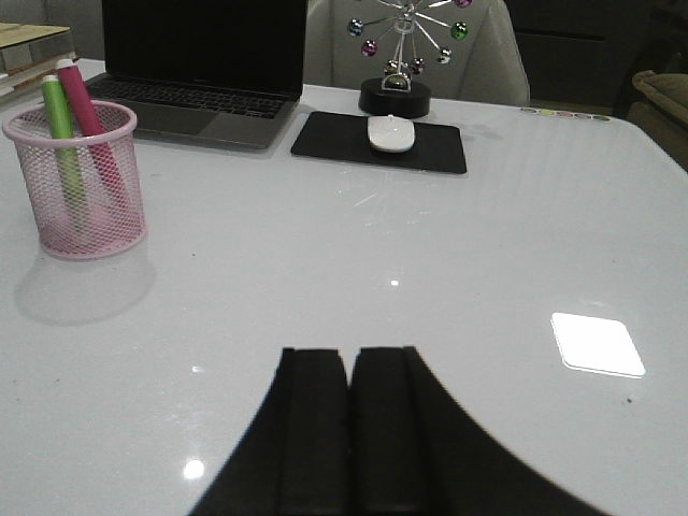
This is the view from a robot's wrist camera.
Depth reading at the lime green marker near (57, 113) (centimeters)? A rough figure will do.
41cm
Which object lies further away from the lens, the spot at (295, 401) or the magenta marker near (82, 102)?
the magenta marker near (82, 102)
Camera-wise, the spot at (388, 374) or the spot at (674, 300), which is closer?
the spot at (388, 374)
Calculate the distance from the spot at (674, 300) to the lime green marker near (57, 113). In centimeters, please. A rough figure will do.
50cm
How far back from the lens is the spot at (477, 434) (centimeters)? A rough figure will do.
8cm
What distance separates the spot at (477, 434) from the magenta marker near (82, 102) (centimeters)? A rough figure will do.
42cm
